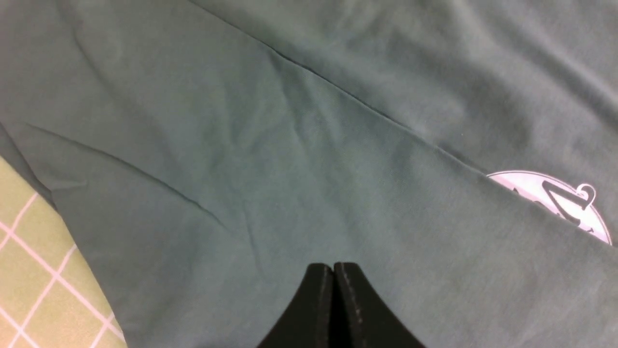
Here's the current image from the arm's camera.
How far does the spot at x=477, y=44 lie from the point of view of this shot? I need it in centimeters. 23.9 centimeters
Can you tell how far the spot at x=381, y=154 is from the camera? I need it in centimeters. 24.0 centimeters
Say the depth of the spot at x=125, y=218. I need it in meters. 0.277 meters
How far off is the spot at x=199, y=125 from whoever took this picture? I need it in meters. 0.276 meters
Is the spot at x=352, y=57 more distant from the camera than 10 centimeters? yes
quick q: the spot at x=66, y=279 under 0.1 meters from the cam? no
